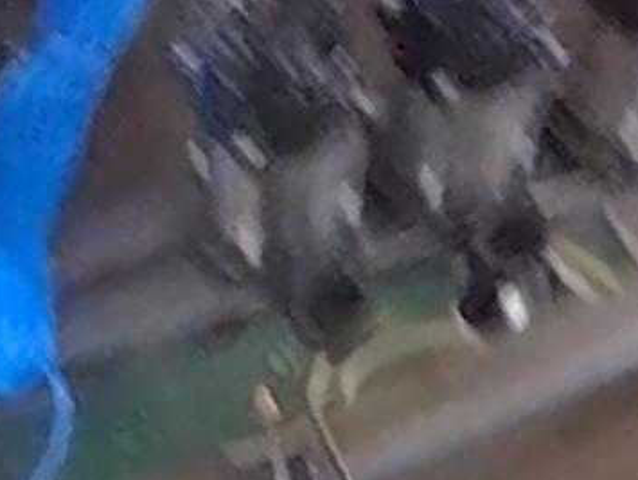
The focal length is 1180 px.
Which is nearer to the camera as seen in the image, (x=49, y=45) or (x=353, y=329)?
(x=353, y=329)

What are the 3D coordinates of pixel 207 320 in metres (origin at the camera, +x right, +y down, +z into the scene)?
(-0.071, 0.051, 0.760)

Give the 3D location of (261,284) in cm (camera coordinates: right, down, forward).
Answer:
(-3.6, 2.8, 75.3)

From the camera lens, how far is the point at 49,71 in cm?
83.5

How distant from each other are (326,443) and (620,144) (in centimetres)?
29.2

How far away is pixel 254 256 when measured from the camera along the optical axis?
748mm

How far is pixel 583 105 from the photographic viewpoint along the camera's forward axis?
2.561ft

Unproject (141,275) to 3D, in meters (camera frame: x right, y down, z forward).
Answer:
(-0.116, 0.023, 0.776)

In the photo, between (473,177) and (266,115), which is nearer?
(266,115)

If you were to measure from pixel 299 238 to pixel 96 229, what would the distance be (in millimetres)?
144

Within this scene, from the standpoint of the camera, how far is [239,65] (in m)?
0.664

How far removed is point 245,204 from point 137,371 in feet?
0.416

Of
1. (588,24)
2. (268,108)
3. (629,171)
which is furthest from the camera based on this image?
(629,171)

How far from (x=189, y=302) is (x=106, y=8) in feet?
0.775

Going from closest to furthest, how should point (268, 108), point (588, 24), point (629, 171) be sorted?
point (268, 108)
point (588, 24)
point (629, 171)

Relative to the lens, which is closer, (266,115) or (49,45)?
(266,115)

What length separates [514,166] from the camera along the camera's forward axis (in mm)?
765

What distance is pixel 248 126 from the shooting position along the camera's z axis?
2.193 ft

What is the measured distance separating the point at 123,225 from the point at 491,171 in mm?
246

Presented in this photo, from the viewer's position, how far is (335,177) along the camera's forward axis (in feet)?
2.419

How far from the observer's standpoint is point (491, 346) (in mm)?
770

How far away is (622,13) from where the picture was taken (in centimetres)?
73.2

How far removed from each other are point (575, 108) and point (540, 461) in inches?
13.28
